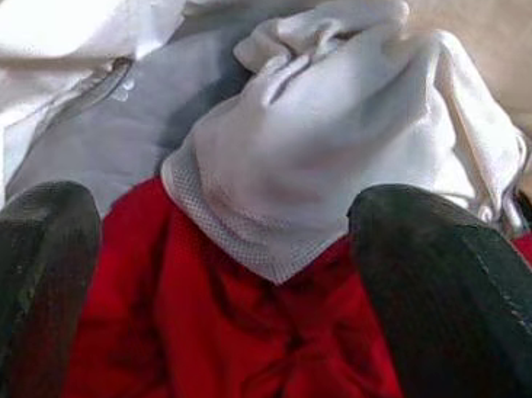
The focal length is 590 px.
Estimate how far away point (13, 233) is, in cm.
7.5
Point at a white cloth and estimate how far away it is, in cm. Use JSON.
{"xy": [351, 106], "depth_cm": 27.7}
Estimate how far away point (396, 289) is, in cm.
8.5
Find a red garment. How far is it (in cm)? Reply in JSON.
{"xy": [214, 382], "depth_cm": 26.9}
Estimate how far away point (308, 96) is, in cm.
27.3
